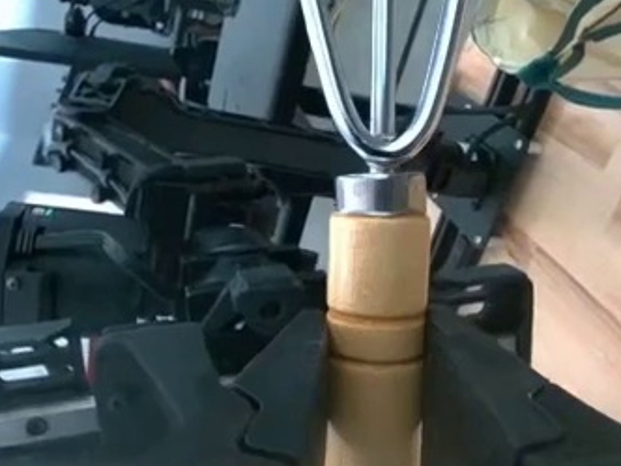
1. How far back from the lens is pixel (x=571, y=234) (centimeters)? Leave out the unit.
54.0
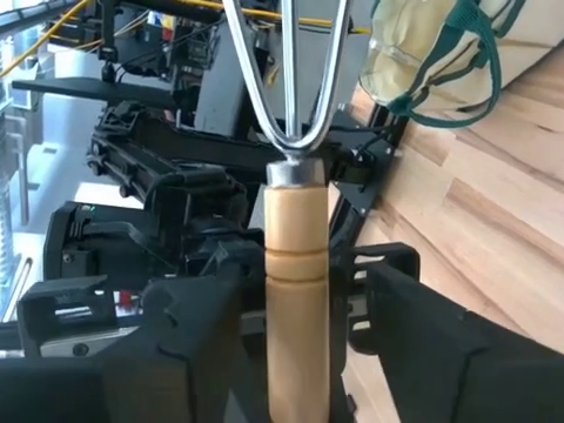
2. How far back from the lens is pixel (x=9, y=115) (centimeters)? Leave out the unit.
471.4
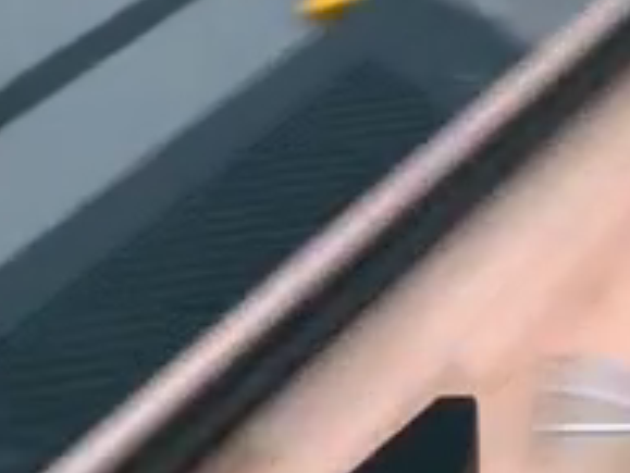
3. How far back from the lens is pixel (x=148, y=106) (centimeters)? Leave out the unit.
171.2
